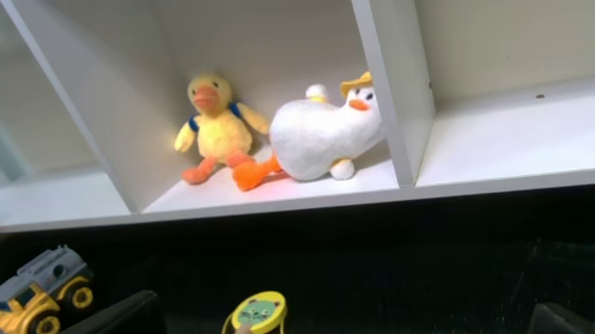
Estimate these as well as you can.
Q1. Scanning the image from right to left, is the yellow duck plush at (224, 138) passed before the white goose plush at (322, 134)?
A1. No

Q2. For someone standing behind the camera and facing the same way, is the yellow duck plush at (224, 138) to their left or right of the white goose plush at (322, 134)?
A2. Left

